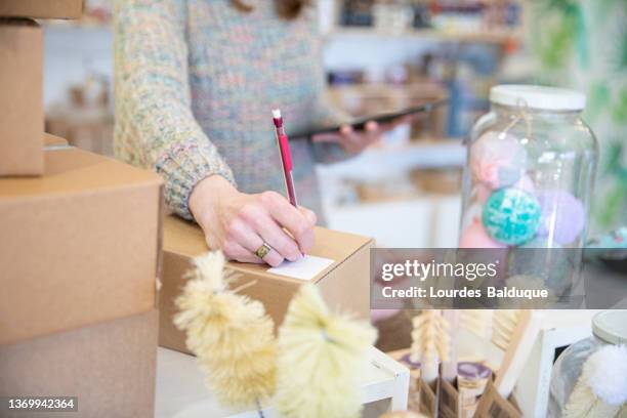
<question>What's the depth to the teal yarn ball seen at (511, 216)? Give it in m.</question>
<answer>Looks like 1.210 m.</answer>
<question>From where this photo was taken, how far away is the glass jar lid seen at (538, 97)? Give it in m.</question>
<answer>About 1.253 m.</answer>
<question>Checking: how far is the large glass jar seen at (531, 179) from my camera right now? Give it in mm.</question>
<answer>Maybe 1266 mm.</answer>
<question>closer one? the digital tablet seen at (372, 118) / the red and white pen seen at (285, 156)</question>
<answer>That's the red and white pen.</answer>
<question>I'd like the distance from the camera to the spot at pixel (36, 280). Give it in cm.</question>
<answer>Roughly 87.9 cm.</answer>
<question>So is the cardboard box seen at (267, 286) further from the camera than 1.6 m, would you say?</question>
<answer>No.</answer>
